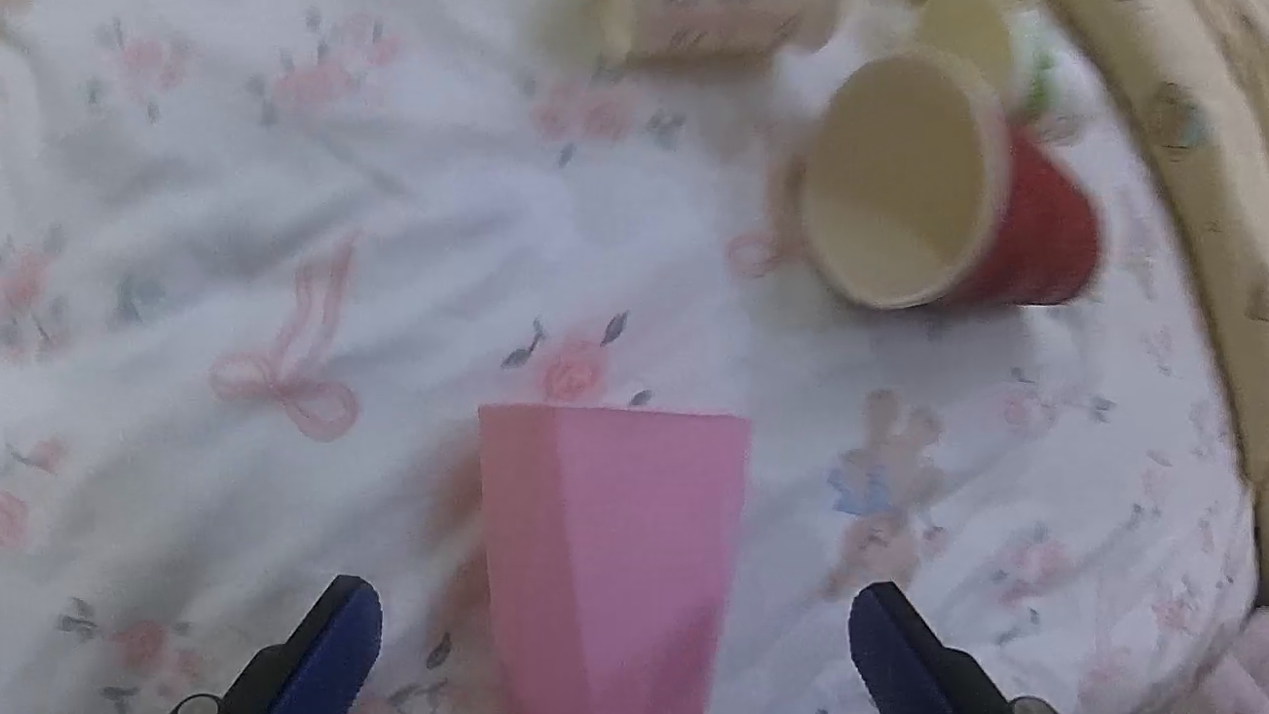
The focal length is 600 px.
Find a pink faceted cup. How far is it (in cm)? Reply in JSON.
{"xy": [615, 604], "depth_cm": 12.2}
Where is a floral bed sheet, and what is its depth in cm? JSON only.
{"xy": [221, 205], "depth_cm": 14.7}
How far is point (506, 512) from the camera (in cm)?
12.5
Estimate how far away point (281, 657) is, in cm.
8.1
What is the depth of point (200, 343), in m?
0.145
